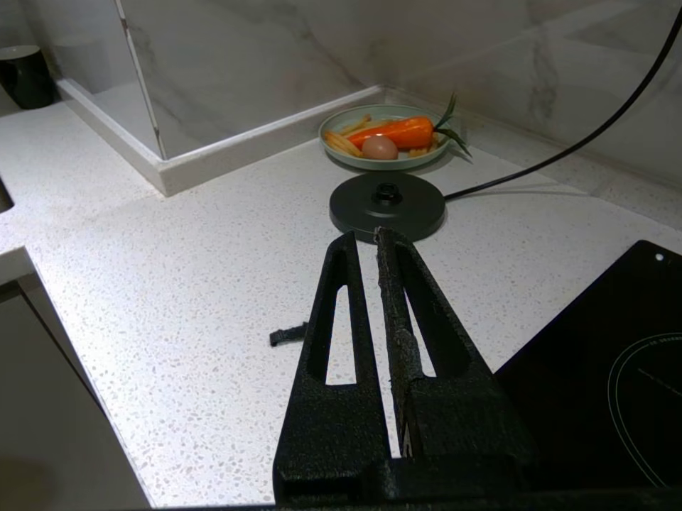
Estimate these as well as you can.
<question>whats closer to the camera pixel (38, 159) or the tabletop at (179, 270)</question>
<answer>the tabletop at (179, 270)</answer>
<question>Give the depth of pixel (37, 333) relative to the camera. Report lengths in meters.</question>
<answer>0.590 meters</answer>
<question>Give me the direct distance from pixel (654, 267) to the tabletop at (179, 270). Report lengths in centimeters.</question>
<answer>47.7 centimeters</answer>
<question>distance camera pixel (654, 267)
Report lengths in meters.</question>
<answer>0.452 meters</answer>
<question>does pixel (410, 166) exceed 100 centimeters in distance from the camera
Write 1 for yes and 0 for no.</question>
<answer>0</answer>
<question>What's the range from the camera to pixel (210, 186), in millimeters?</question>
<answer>607 millimeters</answer>
